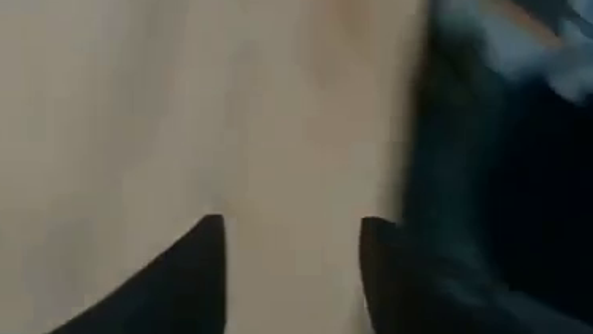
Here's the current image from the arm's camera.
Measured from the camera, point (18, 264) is 257 millimeters away.
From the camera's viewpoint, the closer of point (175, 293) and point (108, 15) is point (175, 293).
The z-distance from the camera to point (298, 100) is 358 millimeters.
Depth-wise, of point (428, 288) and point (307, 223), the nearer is point (428, 288).
